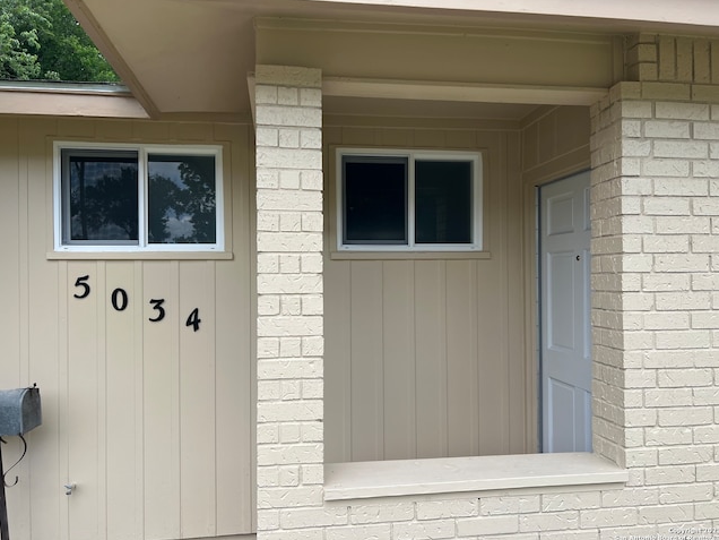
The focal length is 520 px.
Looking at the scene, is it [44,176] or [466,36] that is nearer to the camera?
[466,36]

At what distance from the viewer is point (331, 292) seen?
3.33 m

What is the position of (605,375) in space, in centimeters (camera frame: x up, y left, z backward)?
(-48, -112, -235)

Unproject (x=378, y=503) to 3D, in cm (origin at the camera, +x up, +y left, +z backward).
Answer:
(-95, -8, -211)

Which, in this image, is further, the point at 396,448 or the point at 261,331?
the point at 396,448

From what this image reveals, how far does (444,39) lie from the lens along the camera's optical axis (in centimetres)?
220

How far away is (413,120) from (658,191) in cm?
162

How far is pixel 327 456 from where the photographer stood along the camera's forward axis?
10.8 feet

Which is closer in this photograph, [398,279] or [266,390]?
[266,390]

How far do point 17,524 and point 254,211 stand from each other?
2336mm

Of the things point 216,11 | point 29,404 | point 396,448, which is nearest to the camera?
point 216,11

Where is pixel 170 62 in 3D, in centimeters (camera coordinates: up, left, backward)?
(100, 92, -251)

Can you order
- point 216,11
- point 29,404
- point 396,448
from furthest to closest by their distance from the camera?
point 396,448
point 29,404
point 216,11

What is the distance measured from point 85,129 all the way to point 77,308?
1.09 m

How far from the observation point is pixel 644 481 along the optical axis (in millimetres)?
2233

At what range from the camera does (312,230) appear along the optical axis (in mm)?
2102

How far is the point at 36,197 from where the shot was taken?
313 cm

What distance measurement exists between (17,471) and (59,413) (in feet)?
1.34

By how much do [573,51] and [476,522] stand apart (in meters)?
2.08

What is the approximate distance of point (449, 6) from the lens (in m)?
1.87

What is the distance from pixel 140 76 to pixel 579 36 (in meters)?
2.11

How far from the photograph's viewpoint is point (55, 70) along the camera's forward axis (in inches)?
363

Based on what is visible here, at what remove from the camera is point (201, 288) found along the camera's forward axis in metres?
3.26
